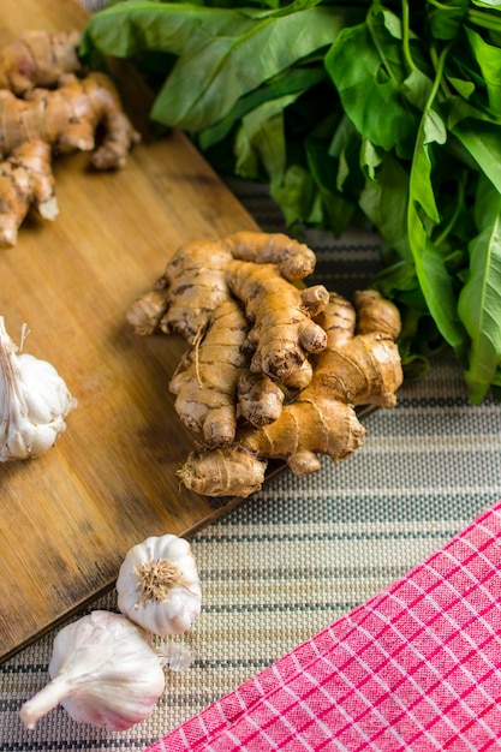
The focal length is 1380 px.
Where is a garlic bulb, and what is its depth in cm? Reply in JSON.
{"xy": [100, 674], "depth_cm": 63.3}
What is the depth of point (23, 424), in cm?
67.5
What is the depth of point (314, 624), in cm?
69.8
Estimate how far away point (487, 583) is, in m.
0.67
